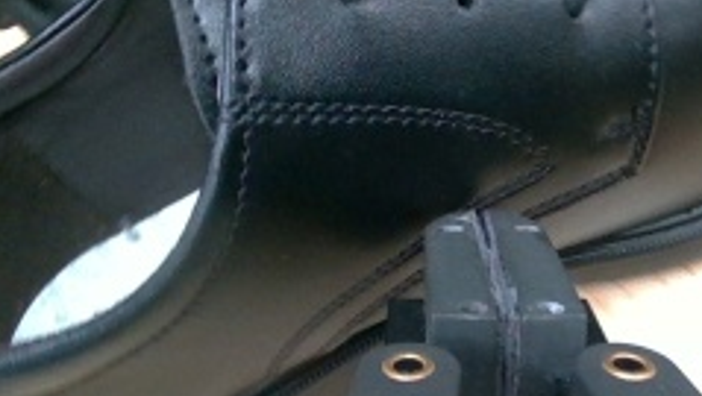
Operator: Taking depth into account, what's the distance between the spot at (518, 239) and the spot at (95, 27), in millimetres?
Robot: 101
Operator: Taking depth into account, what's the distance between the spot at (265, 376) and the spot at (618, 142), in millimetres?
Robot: 79
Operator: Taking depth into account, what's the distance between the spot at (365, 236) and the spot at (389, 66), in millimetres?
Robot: 27
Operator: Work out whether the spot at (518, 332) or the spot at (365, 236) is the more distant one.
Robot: spot at (365, 236)
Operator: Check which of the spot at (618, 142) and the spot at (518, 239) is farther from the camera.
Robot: spot at (618, 142)
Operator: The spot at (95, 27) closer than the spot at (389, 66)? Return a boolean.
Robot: false
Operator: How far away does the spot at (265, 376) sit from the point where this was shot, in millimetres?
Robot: 122
